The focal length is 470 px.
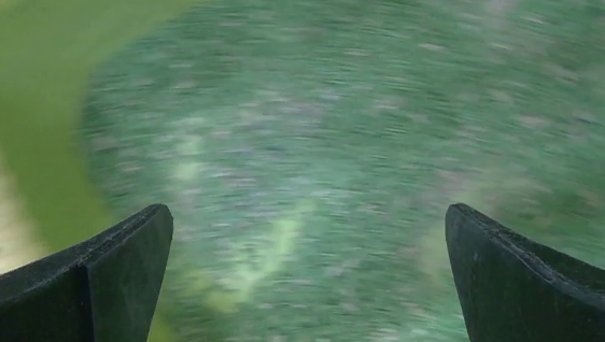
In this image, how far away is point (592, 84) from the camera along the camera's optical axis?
8.84 inches

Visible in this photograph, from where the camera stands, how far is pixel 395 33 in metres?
0.24

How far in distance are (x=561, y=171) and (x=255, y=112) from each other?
0.16m

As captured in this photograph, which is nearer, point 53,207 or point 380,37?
point 380,37

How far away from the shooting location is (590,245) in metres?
0.24

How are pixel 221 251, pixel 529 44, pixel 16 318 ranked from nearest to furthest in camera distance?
pixel 16 318 < pixel 529 44 < pixel 221 251

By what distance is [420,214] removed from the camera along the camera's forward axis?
0.831 feet

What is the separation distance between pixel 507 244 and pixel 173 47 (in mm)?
214

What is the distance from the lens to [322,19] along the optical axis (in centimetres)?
24.5

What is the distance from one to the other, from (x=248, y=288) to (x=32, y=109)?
163 mm

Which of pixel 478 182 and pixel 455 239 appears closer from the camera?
pixel 455 239

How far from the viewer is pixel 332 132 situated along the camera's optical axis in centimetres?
25.6

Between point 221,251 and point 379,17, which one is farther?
point 221,251

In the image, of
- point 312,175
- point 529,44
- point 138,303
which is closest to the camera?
point 138,303

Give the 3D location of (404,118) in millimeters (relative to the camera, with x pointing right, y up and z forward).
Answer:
(54, 27, 245)

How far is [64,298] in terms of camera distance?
0.09 m

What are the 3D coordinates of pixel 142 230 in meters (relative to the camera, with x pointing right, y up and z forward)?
(-0.042, -0.016, 0.125)

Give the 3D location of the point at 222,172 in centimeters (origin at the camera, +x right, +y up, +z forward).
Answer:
(-4.6, -0.1, 27.3)

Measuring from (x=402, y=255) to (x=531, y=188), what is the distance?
7.7 cm

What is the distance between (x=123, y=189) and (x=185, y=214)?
1.62 inches

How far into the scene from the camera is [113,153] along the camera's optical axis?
0.28 m

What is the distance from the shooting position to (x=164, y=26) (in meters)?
0.26

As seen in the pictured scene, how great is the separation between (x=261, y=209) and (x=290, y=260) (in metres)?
0.04
